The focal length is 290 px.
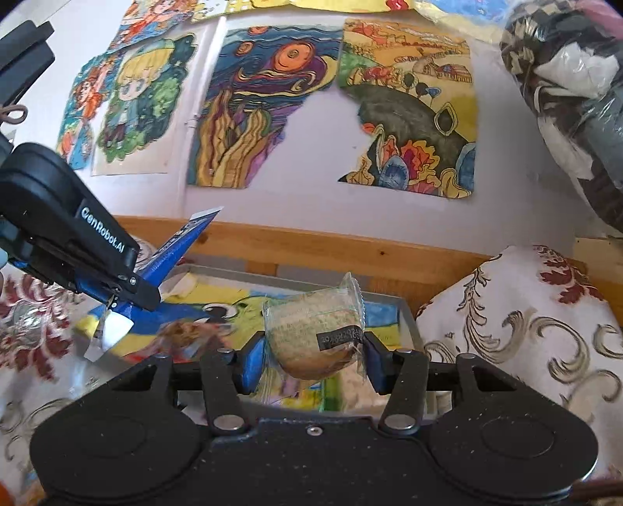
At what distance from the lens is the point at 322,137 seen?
47.6 cm

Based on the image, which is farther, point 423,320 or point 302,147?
point 302,147

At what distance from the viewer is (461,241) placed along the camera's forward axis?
0.467 m

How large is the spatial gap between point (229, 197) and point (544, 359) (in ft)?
1.709

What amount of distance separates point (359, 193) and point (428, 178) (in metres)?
0.125

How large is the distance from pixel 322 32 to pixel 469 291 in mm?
544

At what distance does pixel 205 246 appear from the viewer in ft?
1.488

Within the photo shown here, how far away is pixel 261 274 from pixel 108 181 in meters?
0.470

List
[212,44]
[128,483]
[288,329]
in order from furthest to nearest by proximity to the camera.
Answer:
[212,44], [288,329], [128,483]

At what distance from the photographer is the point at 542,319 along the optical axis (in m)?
0.201

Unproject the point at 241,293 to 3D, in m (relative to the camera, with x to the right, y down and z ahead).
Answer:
(-0.112, 0.037, 0.436)

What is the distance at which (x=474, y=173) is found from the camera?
1.467 ft

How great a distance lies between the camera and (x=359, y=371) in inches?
9.39

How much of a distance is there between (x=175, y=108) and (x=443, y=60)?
55.6 centimetres

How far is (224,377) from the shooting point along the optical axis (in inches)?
3.00

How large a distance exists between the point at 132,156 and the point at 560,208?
91.7 cm

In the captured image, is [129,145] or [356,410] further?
[129,145]

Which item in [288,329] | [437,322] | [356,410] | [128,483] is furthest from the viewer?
[437,322]

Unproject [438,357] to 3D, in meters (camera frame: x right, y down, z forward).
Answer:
(0.116, 0.083, 0.248)

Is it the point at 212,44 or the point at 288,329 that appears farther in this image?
the point at 212,44

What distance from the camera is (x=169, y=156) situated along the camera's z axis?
51.2 centimetres

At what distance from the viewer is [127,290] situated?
0.152 meters

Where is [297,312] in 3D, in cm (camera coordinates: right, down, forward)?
(-0.8, 2.1, 13.8)
